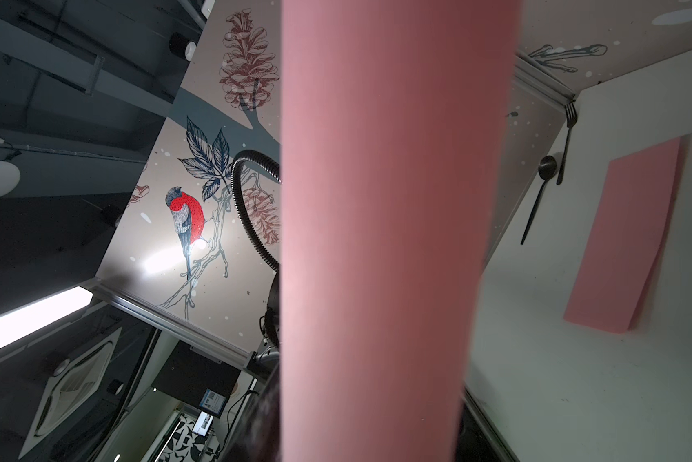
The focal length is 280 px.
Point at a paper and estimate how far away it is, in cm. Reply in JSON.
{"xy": [631, 215], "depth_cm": 44.1}
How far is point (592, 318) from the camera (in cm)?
42.6
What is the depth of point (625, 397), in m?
0.35
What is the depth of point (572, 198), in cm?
56.3
